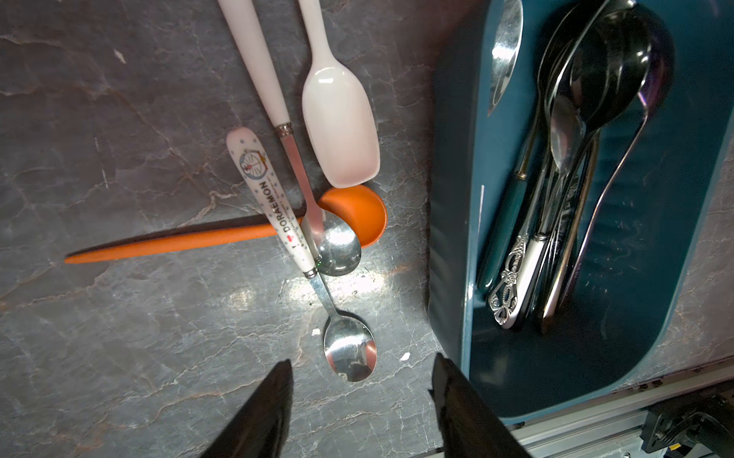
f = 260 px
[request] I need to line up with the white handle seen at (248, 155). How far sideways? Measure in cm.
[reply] left 6
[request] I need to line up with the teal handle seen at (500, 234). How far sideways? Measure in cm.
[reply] right 10
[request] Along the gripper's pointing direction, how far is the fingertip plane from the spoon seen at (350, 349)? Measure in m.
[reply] 0.06
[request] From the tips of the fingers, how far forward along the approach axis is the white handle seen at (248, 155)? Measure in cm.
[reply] 6
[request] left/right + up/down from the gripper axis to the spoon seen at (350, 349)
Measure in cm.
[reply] left 1; down 7
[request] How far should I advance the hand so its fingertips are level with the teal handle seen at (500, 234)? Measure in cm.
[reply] 11
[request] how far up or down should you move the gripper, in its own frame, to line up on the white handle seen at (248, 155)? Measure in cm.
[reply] up 6
